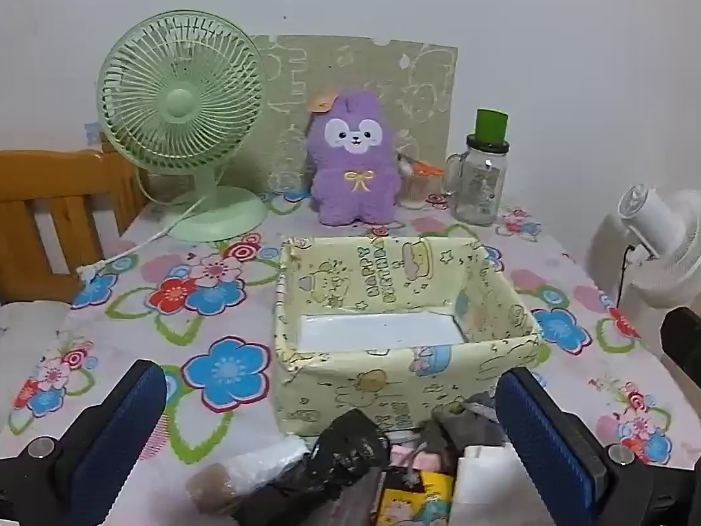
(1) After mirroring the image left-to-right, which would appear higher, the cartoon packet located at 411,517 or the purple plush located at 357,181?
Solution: The purple plush.
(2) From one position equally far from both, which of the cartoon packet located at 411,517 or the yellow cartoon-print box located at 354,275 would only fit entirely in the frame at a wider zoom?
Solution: The yellow cartoon-print box.
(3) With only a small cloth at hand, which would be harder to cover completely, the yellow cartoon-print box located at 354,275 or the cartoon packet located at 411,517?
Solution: The yellow cartoon-print box.
